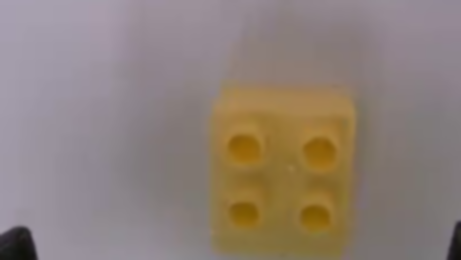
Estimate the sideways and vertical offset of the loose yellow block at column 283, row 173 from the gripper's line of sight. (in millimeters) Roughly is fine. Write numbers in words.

right nine millimetres / up twelve millimetres

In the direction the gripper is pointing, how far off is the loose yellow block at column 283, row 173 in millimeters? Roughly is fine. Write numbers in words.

eleven millimetres

